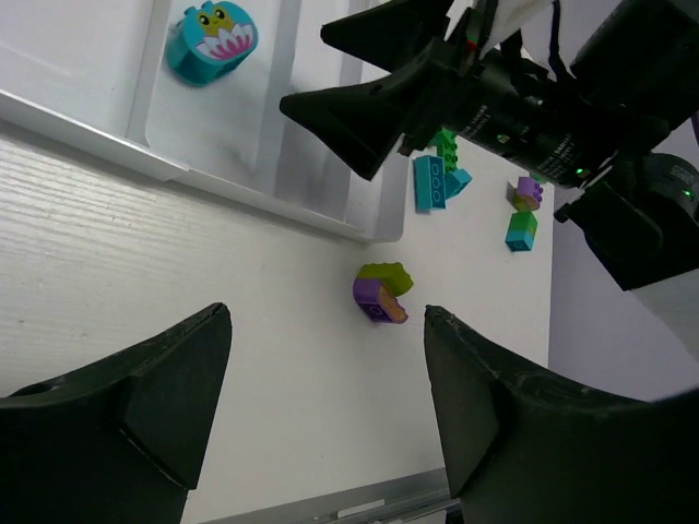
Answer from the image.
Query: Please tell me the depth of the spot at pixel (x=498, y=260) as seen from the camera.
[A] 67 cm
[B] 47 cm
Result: A
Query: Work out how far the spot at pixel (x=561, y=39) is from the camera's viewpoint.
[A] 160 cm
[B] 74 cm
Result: B
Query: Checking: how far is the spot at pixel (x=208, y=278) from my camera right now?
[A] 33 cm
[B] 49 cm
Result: A
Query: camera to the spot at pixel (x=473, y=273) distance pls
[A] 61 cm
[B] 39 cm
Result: A
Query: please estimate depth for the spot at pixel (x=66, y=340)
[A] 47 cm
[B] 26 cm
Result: B
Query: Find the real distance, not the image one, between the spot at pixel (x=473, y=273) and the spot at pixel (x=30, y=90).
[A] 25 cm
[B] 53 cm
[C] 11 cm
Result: B
